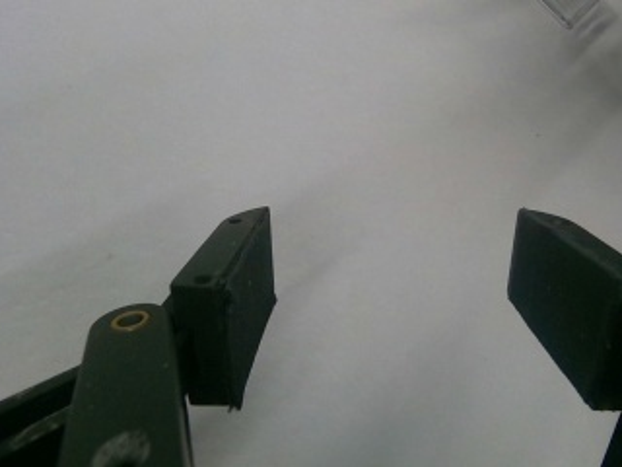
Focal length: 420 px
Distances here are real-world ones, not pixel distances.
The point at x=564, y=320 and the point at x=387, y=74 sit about 6.7 inches from each other.
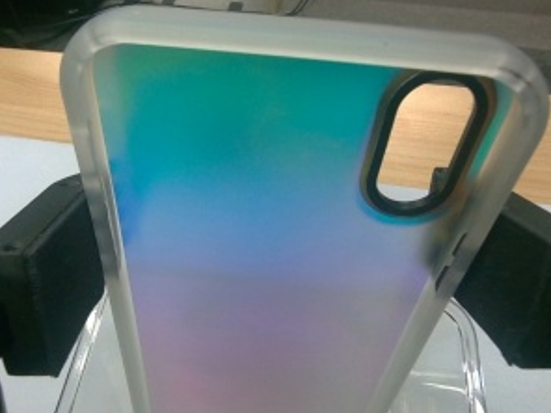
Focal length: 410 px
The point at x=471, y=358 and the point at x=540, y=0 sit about 70.4 inches from each other.
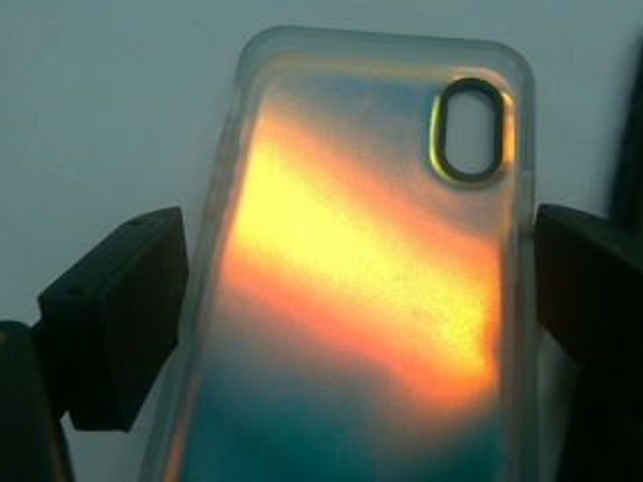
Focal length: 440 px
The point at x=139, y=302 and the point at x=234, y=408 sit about 1.1 inches from each other.
